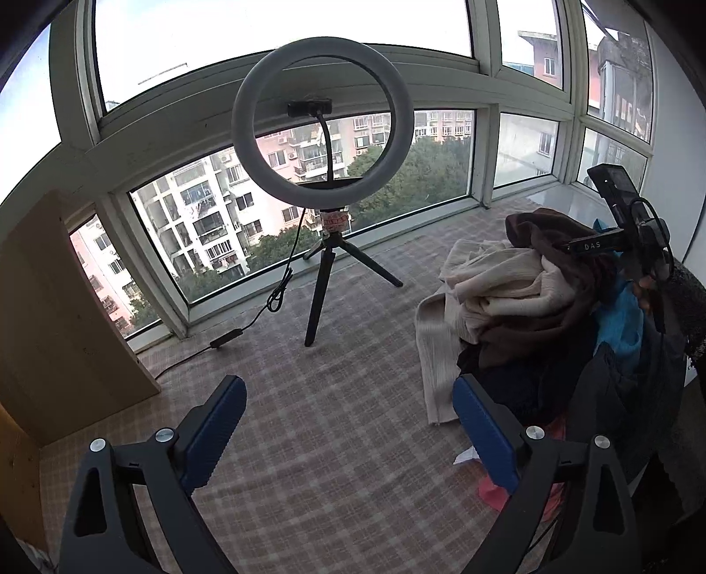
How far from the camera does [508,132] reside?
2.122 feet

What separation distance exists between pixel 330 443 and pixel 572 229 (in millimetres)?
438

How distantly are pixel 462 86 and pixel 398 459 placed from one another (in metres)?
0.704

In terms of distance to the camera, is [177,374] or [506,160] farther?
[506,160]

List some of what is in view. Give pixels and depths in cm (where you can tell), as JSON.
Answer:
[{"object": "beige ribbed garment", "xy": [499, 292], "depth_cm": 30.4}, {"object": "checked mat", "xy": [336, 446], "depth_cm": 31.5}, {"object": "wooden board", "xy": [53, 309]}, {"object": "ring light", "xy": [322, 124]}, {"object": "brown garment", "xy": [543, 230], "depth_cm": 29.2}, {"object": "black tripod", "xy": [322, 283], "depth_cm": 42.6}]

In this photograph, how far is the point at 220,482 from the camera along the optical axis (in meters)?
0.279

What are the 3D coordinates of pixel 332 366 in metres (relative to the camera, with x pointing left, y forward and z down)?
(0.027, 0.408, 0.108)

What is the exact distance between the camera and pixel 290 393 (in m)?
0.379

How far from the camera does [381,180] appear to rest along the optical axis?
37.2 cm

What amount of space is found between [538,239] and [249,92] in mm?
406

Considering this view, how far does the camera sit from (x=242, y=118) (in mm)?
257

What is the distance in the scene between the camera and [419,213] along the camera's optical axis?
0.690 meters

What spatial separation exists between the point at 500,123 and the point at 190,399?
1.037 m

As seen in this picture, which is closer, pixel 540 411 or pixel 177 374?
pixel 540 411

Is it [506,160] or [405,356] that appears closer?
[405,356]

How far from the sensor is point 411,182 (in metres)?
0.630

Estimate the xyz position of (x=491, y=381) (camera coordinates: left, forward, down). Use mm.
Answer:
(-165, 274, 99)

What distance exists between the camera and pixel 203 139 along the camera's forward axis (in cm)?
30.3
